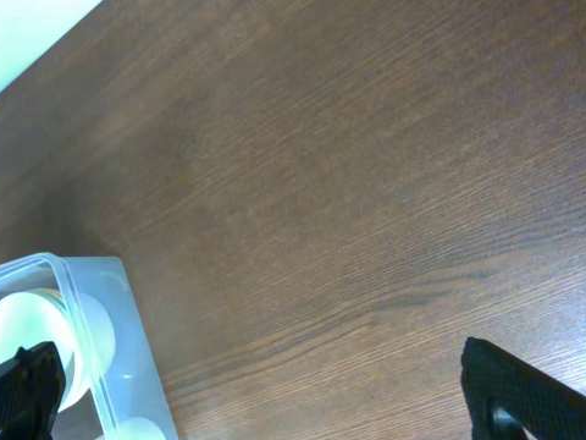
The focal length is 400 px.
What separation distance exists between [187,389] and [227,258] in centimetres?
13.9

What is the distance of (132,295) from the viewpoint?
1.301 feet

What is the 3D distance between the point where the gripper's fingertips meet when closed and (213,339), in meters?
0.30

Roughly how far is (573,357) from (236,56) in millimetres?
368

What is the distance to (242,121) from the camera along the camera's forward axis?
37.1 centimetres

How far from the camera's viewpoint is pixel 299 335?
0.36 meters

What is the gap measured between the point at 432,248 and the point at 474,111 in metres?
0.11

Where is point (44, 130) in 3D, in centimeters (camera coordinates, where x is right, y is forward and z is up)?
(-28.8, 43.0, 10.4)

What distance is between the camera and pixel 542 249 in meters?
0.31

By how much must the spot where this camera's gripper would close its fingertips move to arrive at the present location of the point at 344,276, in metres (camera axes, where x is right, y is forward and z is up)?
(0.054, 0.254, -0.014)

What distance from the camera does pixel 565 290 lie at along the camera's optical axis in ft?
1.02

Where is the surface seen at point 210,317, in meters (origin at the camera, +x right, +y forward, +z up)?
(-0.080, 0.379, -0.094)

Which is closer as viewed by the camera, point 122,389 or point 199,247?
point 122,389

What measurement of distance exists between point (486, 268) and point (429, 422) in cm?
13.3

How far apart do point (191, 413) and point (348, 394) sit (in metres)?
0.16

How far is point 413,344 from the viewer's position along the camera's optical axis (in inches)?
13.20

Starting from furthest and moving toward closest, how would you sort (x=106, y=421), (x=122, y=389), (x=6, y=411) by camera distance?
(x=122, y=389) > (x=106, y=421) > (x=6, y=411)

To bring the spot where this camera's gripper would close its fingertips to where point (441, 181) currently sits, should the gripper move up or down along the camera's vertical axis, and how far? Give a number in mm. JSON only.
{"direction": "up", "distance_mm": 65}

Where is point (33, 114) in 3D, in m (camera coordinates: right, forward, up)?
(-0.305, 0.434, 0.124)

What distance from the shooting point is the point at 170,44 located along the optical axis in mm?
390

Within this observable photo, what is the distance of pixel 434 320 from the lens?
33.1 centimetres

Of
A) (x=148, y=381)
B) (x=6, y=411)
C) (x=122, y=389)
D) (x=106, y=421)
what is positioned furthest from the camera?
(x=148, y=381)

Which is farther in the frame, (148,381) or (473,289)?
(148,381)

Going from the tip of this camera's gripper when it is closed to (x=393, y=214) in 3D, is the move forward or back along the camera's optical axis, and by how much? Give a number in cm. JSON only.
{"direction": "forward", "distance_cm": 24.4}

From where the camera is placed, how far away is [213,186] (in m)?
0.38

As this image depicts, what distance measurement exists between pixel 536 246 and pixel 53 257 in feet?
1.24
